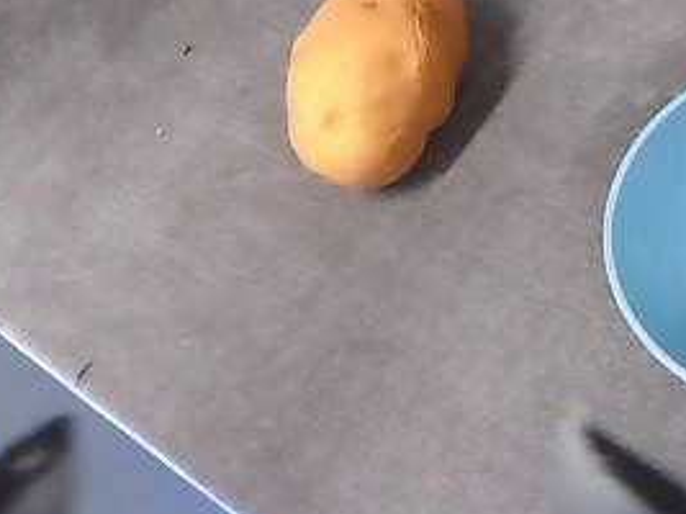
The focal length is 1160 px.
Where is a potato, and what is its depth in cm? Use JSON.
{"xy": [376, 75], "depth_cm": 42.9}
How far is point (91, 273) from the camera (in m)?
0.510
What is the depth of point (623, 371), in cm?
40.1
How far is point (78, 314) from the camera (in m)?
0.503
